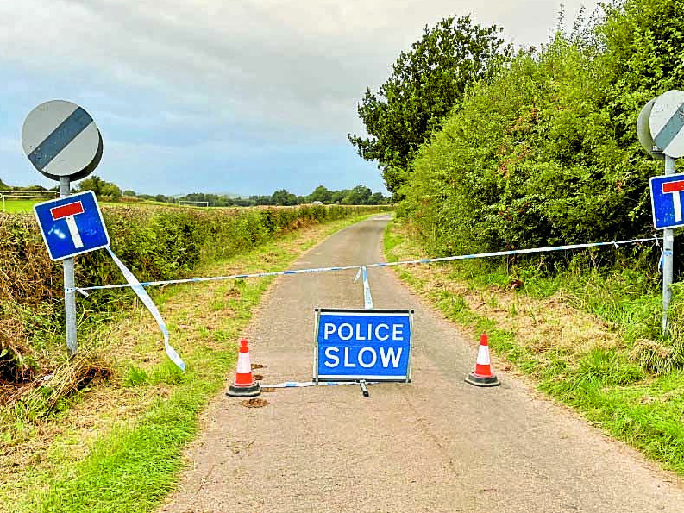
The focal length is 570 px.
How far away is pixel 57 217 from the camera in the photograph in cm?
556

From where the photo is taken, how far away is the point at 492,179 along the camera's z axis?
36.9 feet

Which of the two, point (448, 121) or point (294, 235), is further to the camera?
point (294, 235)

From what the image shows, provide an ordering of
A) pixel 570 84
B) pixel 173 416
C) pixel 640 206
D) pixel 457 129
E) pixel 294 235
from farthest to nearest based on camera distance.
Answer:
pixel 294 235 → pixel 457 129 → pixel 570 84 → pixel 640 206 → pixel 173 416

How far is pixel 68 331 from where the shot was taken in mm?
5873

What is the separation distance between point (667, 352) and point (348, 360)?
10.7ft

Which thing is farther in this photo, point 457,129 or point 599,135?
point 457,129

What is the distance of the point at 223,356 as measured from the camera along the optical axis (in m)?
7.11

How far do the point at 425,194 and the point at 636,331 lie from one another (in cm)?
1320

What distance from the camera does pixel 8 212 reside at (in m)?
7.78

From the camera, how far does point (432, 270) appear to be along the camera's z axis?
15.3 m

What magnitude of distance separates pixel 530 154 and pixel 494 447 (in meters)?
7.15

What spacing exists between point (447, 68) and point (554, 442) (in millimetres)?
32225

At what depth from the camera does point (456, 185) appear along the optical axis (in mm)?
13625

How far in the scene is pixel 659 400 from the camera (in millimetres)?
4980

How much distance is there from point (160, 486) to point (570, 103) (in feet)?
27.1

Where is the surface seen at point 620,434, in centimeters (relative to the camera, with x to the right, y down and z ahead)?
(231, 148, 462)

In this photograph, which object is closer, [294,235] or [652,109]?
[652,109]

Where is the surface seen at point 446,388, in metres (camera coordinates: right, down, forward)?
(1.10, 1.39, 5.95)

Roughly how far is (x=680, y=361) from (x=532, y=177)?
16.0 feet

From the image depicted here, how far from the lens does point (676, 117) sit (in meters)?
5.80

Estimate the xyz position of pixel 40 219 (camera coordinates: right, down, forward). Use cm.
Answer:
(-278, -34, 545)

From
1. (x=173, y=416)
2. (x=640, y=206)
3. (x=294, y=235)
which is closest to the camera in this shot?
(x=173, y=416)
